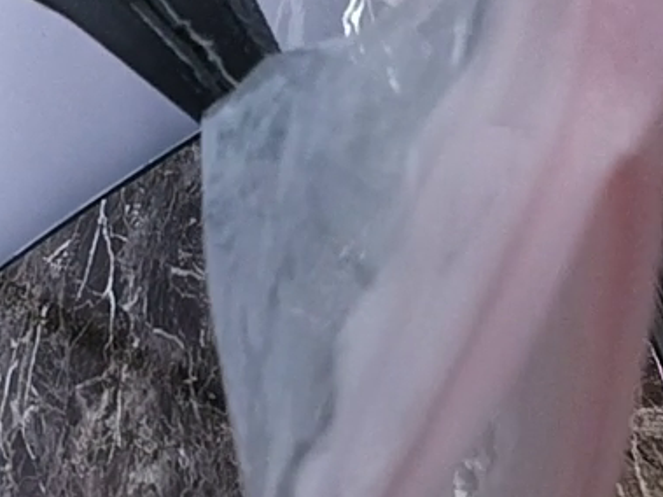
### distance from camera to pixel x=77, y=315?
519 millimeters.

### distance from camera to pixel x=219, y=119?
76 millimeters.

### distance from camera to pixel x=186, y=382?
407 millimeters.

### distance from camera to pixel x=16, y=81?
551 millimeters.

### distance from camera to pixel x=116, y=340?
470 millimeters.

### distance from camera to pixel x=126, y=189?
576 millimeters.

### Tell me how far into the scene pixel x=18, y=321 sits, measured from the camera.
574 millimeters.

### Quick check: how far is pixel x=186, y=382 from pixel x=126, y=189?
250 millimeters.

